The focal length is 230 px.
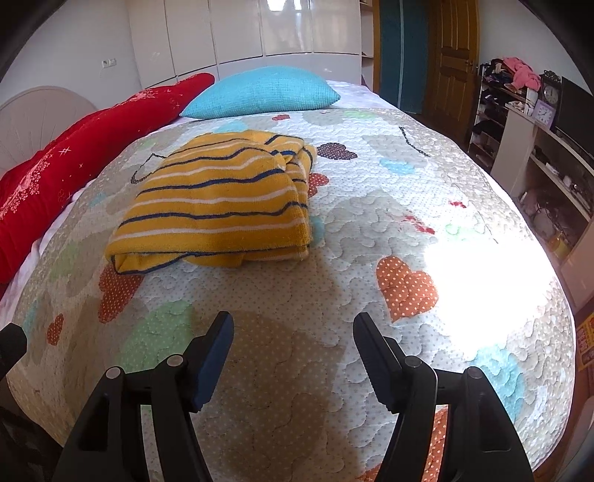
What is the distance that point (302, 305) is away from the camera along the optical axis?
171 mm

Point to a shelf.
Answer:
(535, 148)

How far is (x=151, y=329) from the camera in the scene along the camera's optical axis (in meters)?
0.160

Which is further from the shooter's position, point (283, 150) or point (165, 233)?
point (283, 150)

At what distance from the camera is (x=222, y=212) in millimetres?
183

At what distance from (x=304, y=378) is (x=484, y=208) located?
0.308 metres

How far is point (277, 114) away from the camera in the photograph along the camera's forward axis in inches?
19.13

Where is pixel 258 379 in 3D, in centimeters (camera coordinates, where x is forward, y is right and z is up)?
(13.6, -2.3, -8.3)

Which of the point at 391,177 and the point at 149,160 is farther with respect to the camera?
the point at 149,160

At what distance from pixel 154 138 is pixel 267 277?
0.616 m

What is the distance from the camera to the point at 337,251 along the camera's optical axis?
0.671ft

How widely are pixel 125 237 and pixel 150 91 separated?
0.938 metres

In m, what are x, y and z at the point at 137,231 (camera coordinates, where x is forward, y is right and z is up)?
(0.172, -0.141, 0.022)

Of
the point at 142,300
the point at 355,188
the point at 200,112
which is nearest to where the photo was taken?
the point at 142,300

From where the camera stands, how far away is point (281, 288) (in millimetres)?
183

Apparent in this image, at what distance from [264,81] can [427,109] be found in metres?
2.956

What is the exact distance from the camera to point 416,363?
0.070 m

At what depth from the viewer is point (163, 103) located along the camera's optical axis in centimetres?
62.3
